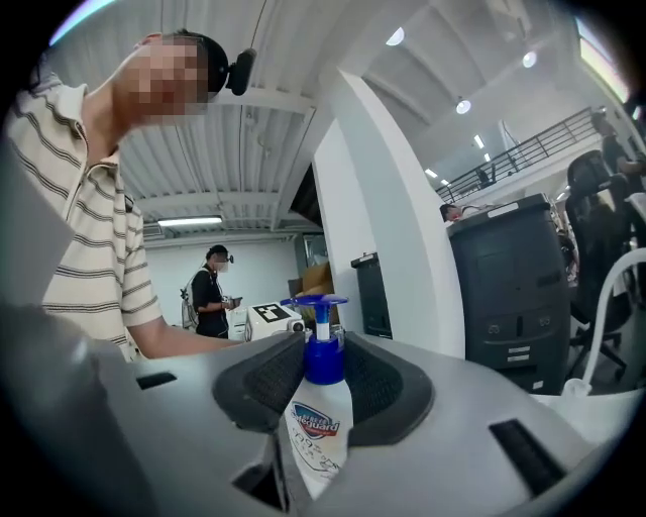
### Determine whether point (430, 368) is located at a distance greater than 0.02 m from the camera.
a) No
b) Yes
b)

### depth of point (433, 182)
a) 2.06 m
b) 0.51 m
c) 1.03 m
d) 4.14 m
d)

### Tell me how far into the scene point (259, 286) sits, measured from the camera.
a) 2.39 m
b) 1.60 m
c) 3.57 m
c)

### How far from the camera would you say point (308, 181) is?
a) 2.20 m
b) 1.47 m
a)

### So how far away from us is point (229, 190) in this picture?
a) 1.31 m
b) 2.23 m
b)

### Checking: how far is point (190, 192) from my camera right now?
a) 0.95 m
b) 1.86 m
b)

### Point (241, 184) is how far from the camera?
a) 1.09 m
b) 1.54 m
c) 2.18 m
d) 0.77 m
c)

